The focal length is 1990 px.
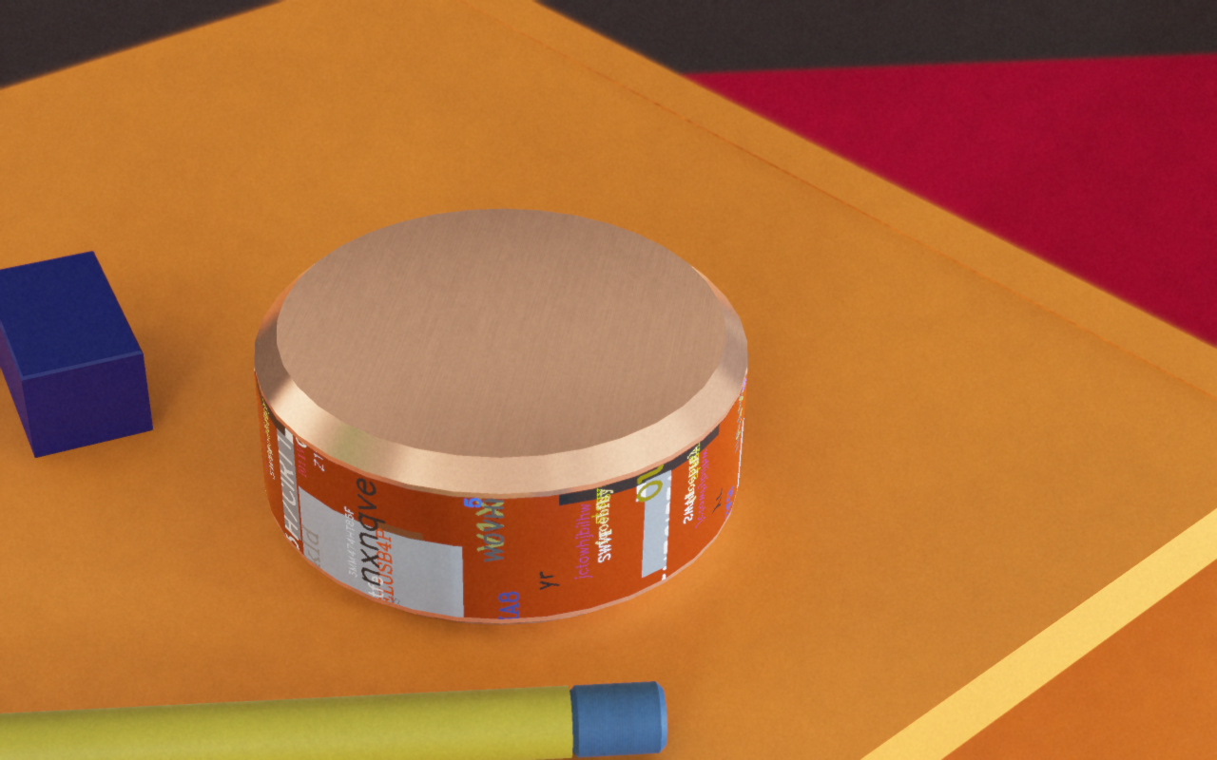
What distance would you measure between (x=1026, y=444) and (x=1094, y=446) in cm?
1.3

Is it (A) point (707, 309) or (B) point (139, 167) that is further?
(B) point (139, 167)

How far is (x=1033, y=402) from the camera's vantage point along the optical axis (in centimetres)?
38.7

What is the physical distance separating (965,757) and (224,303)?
0.215 meters

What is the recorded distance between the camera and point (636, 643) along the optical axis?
0.327 metres

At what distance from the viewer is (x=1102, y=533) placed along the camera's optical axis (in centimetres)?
35.4

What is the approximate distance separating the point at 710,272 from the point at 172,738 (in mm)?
173

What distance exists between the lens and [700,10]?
9.381 ft

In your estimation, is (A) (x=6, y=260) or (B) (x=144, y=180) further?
(B) (x=144, y=180)

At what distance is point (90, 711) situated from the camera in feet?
0.974

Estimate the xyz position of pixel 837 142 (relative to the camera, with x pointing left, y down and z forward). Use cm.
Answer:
(-31.7, -32.9, 275.4)

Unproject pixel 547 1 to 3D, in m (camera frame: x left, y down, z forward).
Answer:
(0.087, -0.537, 2.818)

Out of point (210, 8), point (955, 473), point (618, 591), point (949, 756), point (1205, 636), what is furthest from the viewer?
point (210, 8)

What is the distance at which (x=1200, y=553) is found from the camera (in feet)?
1.199

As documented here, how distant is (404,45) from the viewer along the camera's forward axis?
508 mm

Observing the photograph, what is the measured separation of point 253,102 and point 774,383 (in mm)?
164

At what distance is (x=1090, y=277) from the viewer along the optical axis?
97.69 inches
